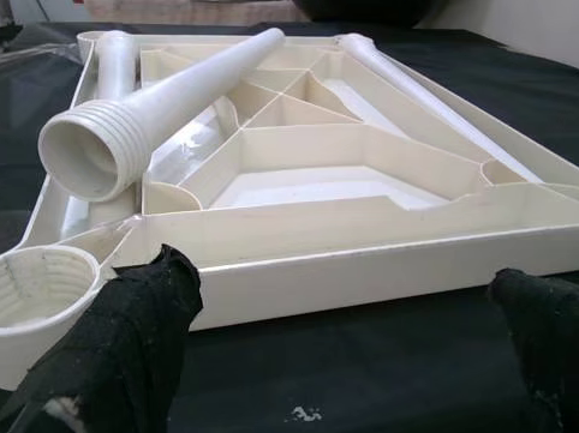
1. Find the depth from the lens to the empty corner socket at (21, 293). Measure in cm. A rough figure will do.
The empty corner socket at (21, 293) sits about 20 centimetres away.
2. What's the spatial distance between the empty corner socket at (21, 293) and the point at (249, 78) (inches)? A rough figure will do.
The distance is about 13 inches.
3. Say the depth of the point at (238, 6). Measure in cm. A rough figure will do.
Looks like 114 centimetres.
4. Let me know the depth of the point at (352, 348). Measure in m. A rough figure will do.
Maybe 0.21 metres.
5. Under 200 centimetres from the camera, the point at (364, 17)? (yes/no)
yes
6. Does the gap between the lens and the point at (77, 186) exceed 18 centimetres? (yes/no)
yes
